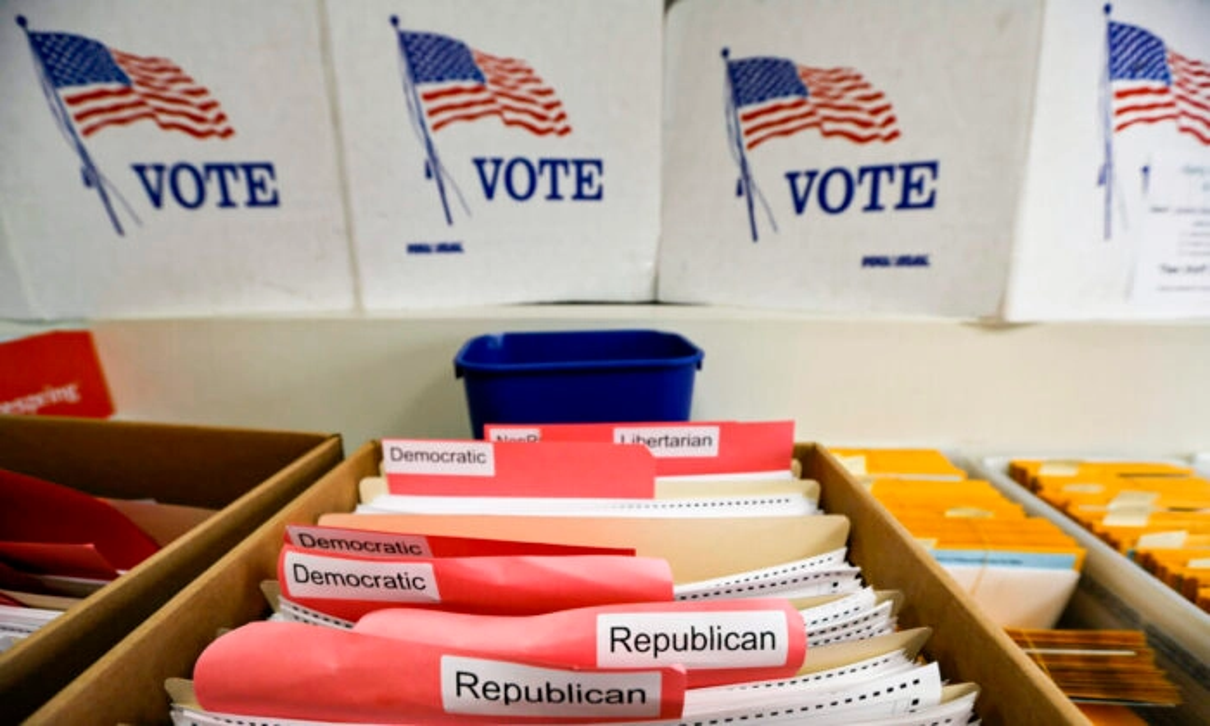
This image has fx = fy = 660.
Physically, the white label located at (545, 690) is about 3.5in in length.
The direct distance between the white label located at (545, 690) and the blue plastic bin located at (578, 377) works out to 9.5in.
